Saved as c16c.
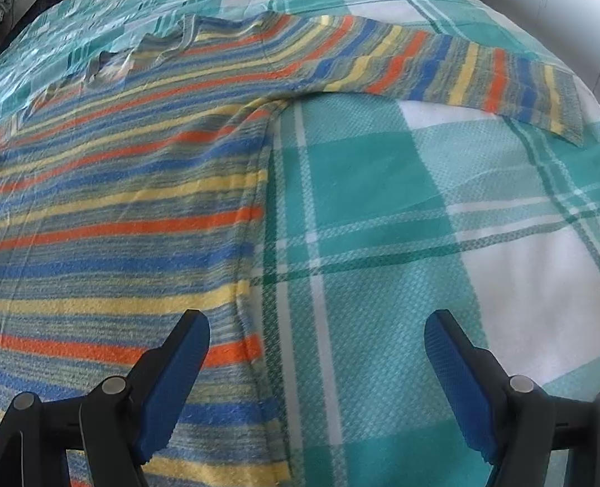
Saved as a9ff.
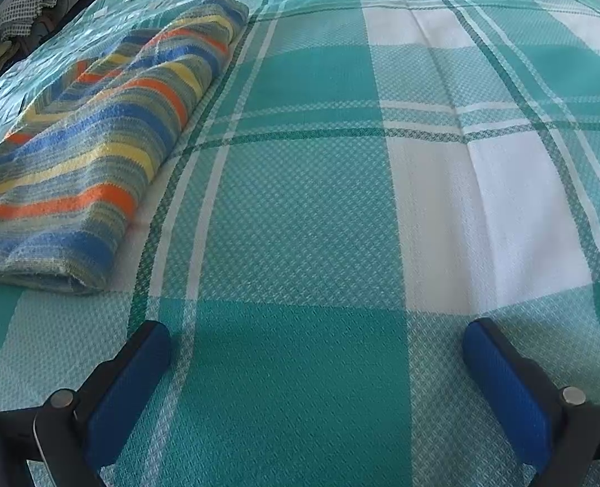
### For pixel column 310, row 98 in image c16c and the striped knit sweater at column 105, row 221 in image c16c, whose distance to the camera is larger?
pixel column 310, row 98 in image c16c

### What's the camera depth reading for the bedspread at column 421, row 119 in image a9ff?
roughly 13.2 cm

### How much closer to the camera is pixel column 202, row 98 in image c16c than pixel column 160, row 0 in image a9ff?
36.6 cm

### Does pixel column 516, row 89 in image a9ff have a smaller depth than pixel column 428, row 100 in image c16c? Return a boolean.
true

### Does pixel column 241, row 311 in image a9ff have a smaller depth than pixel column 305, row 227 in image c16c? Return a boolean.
true

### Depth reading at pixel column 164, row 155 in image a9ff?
roughly 14.8 cm

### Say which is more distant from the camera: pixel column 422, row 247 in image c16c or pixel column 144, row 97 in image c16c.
pixel column 144, row 97 in image c16c

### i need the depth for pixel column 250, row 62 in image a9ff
roughly 19.0 cm

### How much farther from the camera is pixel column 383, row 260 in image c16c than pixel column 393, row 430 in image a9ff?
9.1 cm

